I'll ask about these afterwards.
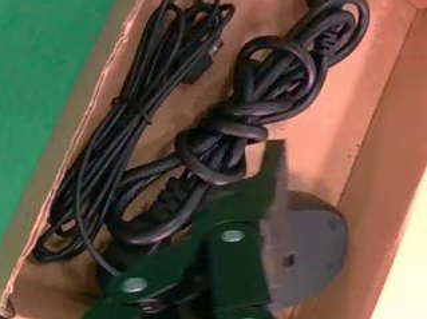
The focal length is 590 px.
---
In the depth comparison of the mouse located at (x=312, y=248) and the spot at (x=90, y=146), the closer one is the spot at (x=90, y=146).
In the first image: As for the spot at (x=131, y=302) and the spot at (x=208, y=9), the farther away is the spot at (x=208, y=9).
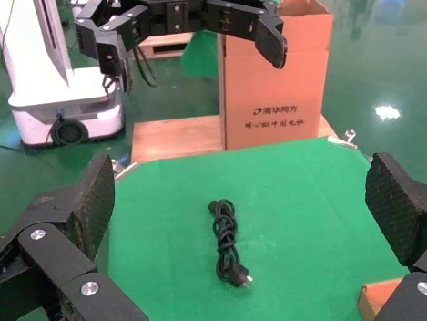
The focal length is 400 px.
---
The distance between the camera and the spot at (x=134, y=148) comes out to 231.6 cm.
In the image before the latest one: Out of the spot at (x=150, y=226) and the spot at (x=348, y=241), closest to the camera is the spot at (x=150, y=226).
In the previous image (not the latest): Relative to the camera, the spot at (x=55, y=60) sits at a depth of 26.2 cm.
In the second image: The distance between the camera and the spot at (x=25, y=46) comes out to 211.6 cm.
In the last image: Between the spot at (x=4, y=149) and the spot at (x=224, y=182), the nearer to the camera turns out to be the spot at (x=224, y=182).
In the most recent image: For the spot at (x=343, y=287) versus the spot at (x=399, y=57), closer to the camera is the spot at (x=343, y=287).
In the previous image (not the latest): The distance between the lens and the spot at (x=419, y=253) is 34.0 cm.
